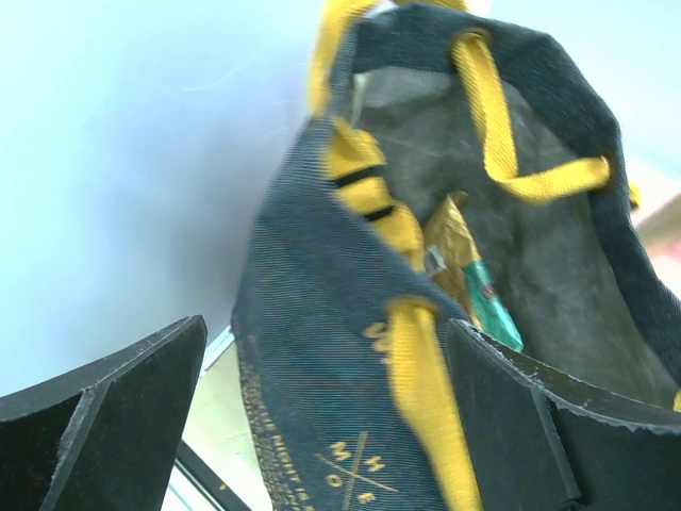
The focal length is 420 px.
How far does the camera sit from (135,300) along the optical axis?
362 millimetres

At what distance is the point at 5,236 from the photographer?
0.233 meters

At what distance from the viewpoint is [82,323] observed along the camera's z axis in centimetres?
32.5

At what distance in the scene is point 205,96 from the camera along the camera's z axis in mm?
286

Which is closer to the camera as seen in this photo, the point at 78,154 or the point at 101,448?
the point at 101,448

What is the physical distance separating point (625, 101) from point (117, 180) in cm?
67.1

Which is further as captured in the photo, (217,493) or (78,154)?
(217,493)

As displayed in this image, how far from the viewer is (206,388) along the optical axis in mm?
486

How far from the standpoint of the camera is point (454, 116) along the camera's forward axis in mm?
281

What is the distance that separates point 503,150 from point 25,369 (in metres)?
0.369

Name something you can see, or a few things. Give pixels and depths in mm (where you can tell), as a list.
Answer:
- tan crisp bag (452,240): 348 mm
- tote (320,362)

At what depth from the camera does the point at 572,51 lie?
1.962ft

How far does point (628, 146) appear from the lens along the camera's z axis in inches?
25.48

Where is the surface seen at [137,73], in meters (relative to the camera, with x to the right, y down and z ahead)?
(-0.121, -0.107, 0.238)

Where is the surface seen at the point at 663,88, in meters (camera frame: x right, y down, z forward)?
(0.431, -0.232, 0.560)

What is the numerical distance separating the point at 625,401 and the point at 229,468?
463 mm

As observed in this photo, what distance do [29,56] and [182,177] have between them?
131 millimetres

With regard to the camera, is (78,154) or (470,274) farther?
(470,274)
